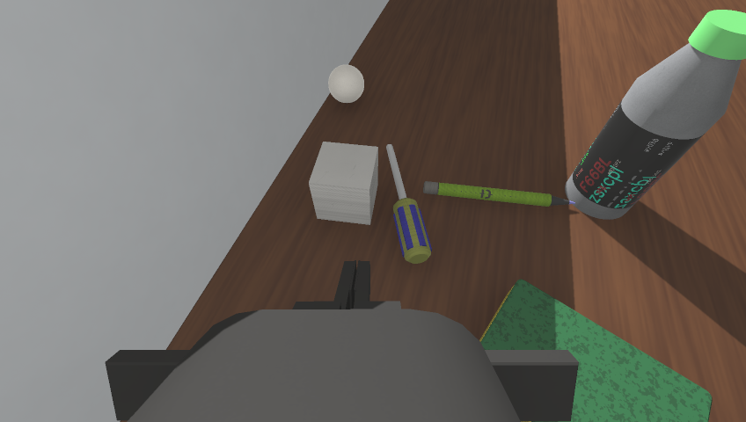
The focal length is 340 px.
<question>Must the jaws be moved left so they line up with the ball? Reply YES or NO.</question>
<answer>YES</answer>
<question>Do we move right or left to line up with the pen?</question>
<answer>right</answer>
<question>I'd like to know the vertical offset, gripper frame, from my fingers' line to the cube at <345, 182>. Give it in inches.</question>
<answer>up by 1.3 in</answer>
<question>How far in the gripper's pointing direction does the screwdriver lie beyond the fingertips (inches)?</question>
<answer>3.9 in</answer>
